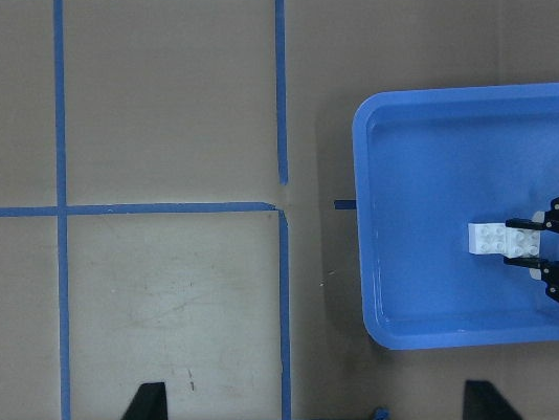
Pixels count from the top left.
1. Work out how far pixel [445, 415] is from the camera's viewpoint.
0.530 m
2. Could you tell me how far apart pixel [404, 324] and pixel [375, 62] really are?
0.286 m
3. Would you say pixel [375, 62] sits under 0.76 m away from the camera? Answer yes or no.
Yes
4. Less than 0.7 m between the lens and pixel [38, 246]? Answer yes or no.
Yes
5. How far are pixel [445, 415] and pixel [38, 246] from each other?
0.481 m
